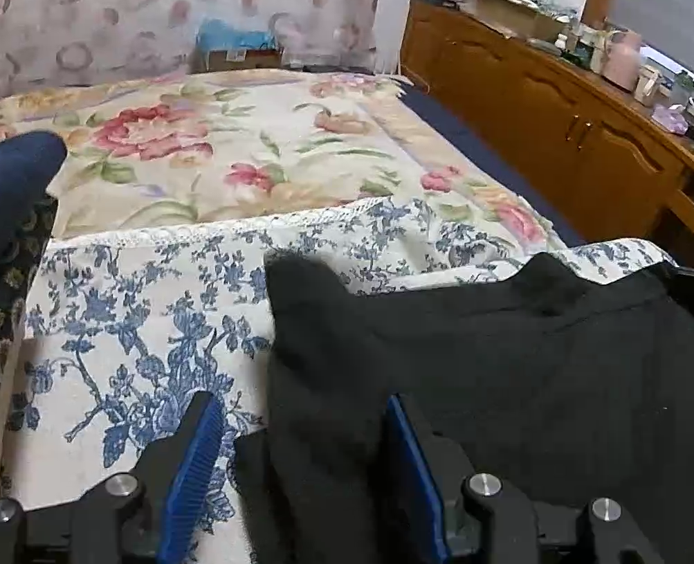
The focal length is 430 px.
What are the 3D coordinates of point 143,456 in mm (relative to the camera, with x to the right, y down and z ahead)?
(-45, 39, 82)

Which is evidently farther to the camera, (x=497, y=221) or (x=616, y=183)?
(x=616, y=183)

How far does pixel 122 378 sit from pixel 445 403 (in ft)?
0.416

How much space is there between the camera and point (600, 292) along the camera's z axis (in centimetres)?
19.8

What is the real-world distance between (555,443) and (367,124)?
3.190ft

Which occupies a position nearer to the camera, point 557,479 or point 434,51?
point 557,479

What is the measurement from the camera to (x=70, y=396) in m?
0.141

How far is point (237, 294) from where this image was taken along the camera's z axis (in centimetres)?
52.7

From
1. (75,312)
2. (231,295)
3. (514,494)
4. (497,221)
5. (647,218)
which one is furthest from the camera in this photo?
(647,218)

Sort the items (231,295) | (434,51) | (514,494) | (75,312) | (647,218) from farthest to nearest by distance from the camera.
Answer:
1. (434,51)
2. (647,218)
3. (231,295)
4. (75,312)
5. (514,494)

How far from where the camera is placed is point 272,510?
0.125 metres

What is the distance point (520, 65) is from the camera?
1.347m

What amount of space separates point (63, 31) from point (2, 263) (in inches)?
69.88

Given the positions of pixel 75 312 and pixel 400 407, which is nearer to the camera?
pixel 400 407

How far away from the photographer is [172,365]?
0.536ft

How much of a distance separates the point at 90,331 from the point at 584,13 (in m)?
2.032

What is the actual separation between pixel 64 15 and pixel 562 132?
1.917 m

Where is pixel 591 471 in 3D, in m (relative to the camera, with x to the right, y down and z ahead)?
(0.092, 0.068, 0.127)

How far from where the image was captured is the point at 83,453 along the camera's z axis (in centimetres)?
12.6

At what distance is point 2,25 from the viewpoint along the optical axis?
1.018 m

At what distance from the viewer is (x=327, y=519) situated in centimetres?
10.9

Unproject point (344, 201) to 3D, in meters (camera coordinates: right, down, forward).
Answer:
(-0.003, -0.141, 0.731)

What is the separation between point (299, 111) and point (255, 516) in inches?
39.48
